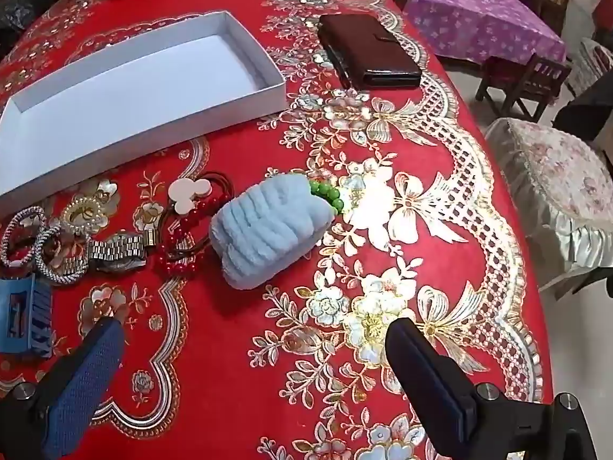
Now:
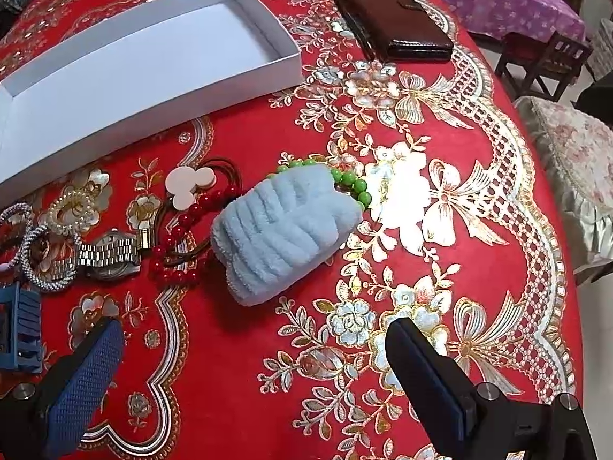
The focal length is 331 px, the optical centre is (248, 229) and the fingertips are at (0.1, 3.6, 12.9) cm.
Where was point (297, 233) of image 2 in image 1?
[280, 225]
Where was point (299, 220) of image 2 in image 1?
[282, 216]
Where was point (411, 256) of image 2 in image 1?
[378, 251]
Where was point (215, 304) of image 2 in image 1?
[212, 291]
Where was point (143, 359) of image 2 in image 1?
[146, 340]
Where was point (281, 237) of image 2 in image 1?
[267, 229]
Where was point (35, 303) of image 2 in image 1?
[47, 294]
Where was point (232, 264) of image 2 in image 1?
[228, 252]
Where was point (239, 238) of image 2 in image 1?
[233, 231]
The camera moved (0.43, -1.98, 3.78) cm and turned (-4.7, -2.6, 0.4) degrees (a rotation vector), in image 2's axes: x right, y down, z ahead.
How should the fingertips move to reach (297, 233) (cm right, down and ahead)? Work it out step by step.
Same point in image 1: (280, 225)
Lens distortion: small
Corrected for the turn = (280, 225) rotated by (4.7, 2.6, -0.4) degrees = (295, 197)
Parallax in y = 197 - 233 = -36 px
Pixels from centre = 197 - 229 = -32 px
Depth = (focal length * move down - pixels from centre * move ahead) / parallax = (331 * (-1.98) - (-32) * 3.78) / (-36) = (-655.38 - (-120.96)) / (-36) = -534.42 / (-36) = 14.8 cm
Right of the camera = (x - centre x) * depth / focal length = (297 - 248) * 14.8 / 331 = 2.2 cm
Down from the camera = (y - centre y) * depth / focal length = (233 - 229) * 14.8 / 331 = 0.2 cm
Offset = (right, down, depth) - fingertips = (2.2, 0.2, 14.8) - (0.1, 3.6, 12.9) = (2.1, -3.4, 1.9) cm
Between the fingers? no
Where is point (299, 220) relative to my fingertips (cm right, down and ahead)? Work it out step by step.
Same point in image 1: (282, 216)
Lens distortion: small
Corrected for the turn = (282, 216) rotated by (4.7, 2.6, -0.4) degrees = (297, 188)
Parallax in y = 188 - 220 = -32 px
Pixels from centre = 188 - 229 = -41 px
Depth = (focal length * move down - pixels from centre * move ahead) / parallax = (331 * (-1.98) - (-41) * 3.78) / (-32) = (-655.38 - (-154.98)) / (-32) = -500.4 / (-32) = 15.6 cm
Right of the camera = (x - centre x) * depth / focal length = (299 - 248) * 15.6 / 331 = 2.4 cm
Down from the camera = (y - centre y) * depth / focal length = (220 - 229) * 15.6 / 331 = -0.4 cm
Offset = (right, down, depth) - fingertips = (2.4, -0.4, 15.6) - (0.1, 3.6, 12.9) = (2.3, -4.0, 2.7) cm
Between the fingers? no
